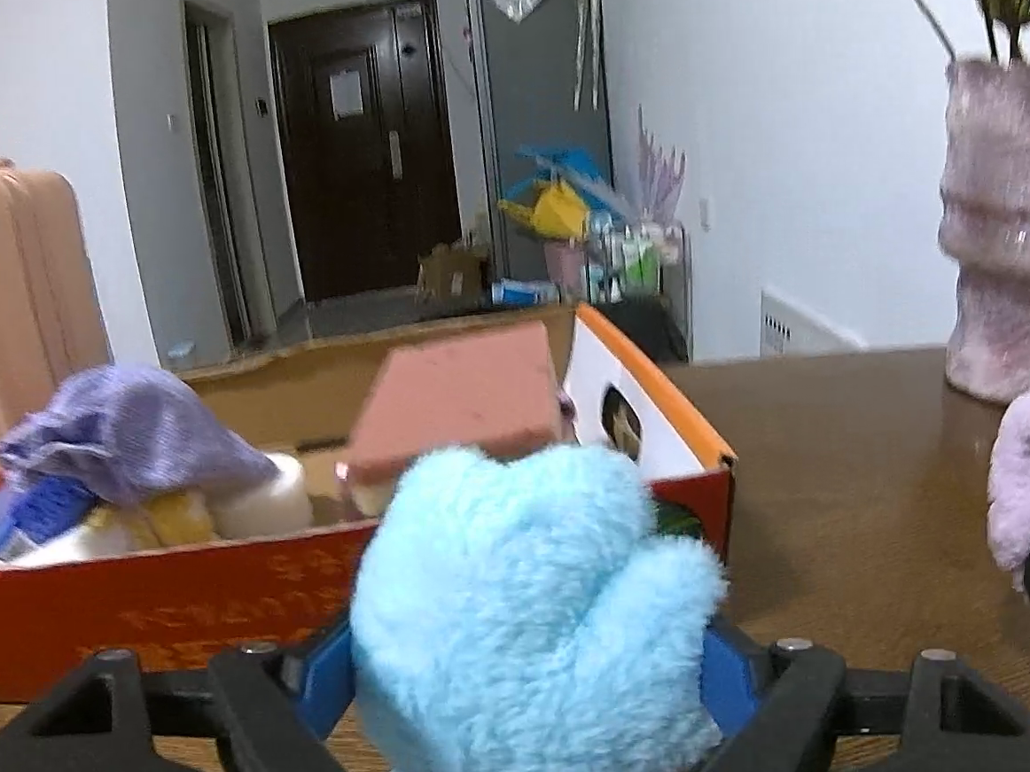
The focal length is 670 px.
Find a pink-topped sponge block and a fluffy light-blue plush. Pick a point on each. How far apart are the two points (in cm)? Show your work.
Pink-topped sponge block: pixel (463, 409), depth ≈ 22.7 cm
Fluffy light-blue plush: pixel (534, 613), depth ≈ 12.5 cm
Difference in the image plane ≈ 5.1 cm
Depth difference = 22.7 − 12.5 = 10.2 cm
Total distance = √(difference in the image plane² + depth difference²) = √(5.1² + 10.2²) = 11.4 cm
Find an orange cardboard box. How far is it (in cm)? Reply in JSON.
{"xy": [179, 613], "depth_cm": 19.3}
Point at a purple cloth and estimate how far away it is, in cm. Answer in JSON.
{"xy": [126, 436], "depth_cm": 23.1}
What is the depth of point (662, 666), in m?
0.125
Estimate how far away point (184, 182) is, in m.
2.708
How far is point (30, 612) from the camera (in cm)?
18.5
